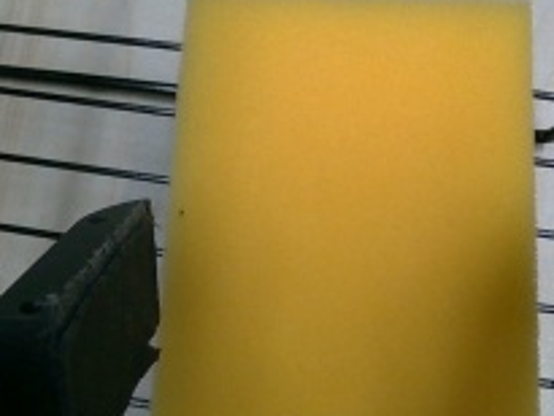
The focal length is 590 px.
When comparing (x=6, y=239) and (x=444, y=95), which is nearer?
(x=444, y=95)

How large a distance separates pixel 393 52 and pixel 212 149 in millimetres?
41

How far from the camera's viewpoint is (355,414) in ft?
0.342

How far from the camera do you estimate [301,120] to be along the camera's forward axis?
4.50 inches

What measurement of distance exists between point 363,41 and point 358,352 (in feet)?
0.198

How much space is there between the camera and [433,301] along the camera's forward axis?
107mm

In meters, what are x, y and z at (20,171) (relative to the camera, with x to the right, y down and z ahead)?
(-0.079, -0.011, 0.184)

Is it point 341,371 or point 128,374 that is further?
point 341,371

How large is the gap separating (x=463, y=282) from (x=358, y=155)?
0.101ft

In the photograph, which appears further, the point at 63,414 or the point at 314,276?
the point at 314,276

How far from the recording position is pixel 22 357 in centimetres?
6.6

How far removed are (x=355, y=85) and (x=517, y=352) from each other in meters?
0.059

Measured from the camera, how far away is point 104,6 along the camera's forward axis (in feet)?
0.631

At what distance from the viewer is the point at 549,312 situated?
6.42 inches

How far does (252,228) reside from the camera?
0.365 ft

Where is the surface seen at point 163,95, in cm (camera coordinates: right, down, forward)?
(-3.5, -3.5, 18.6)

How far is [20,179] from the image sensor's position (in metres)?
0.184

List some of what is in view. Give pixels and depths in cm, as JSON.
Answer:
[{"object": "yellow sponge", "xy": [352, 212], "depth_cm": 11.0}]
